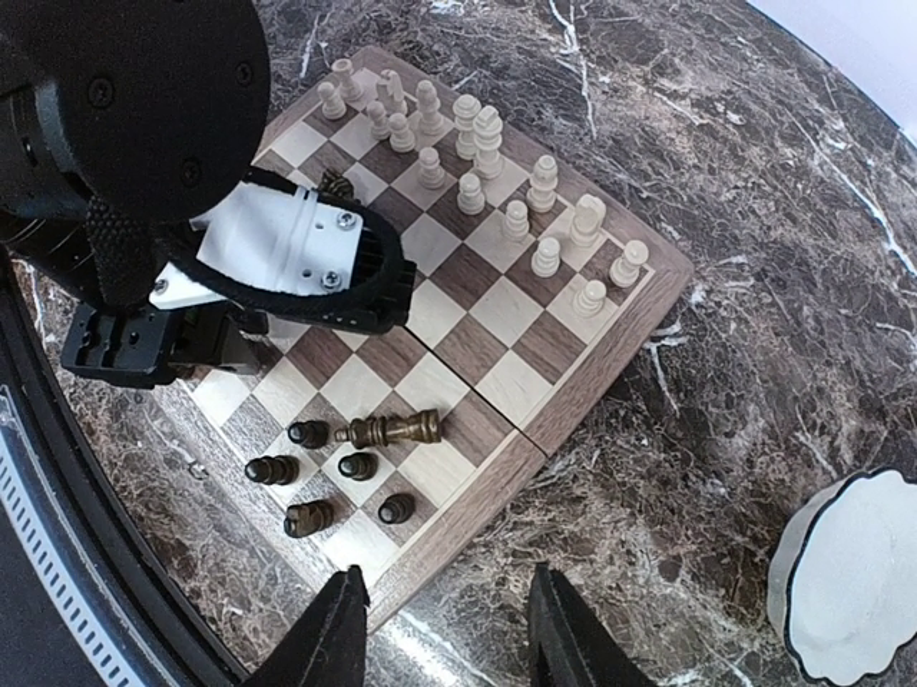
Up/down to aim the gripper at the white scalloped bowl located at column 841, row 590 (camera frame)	Down.
